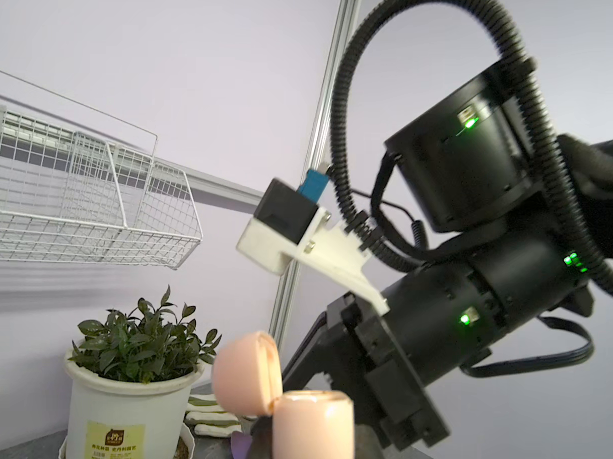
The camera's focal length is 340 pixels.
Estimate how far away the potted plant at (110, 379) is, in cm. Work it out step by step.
Actual size ≈ 14.8 cm
Endpoints: (66, 361), (185, 409)
Size in pixels = √((185 - 66)² + (409 - 361)²) = 128 px
Distance = focal length · actual size / size in pixels = 340 · 14.8 / 128 = 39.3 cm
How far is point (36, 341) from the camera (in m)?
0.475
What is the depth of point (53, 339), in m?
0.492
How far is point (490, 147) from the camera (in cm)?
16.0
